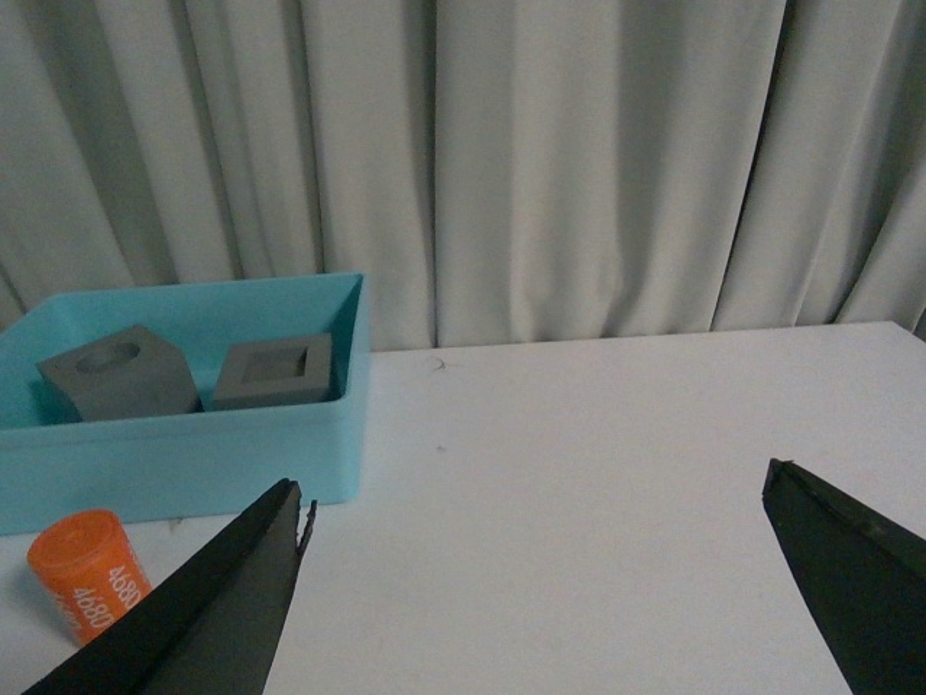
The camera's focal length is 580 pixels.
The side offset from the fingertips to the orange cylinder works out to 219 mm to the left.
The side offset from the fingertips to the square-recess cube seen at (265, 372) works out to 172 mm to the left.
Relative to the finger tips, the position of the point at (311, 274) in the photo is higher.
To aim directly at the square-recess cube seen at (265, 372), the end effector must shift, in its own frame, down.
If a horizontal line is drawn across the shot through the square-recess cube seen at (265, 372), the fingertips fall below it.
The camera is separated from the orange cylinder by 314 mm.
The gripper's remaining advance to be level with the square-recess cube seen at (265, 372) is 325 mm.
